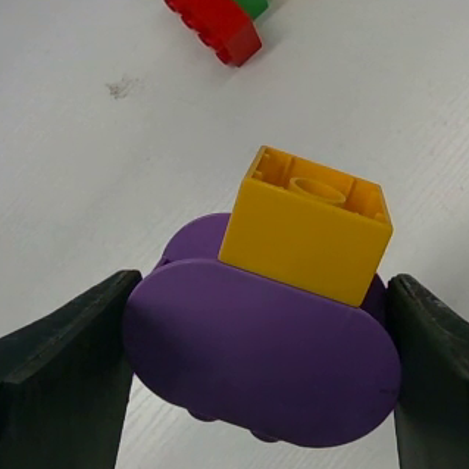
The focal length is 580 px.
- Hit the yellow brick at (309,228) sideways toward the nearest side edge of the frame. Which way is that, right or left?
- right
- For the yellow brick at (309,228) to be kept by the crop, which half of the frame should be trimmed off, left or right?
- left
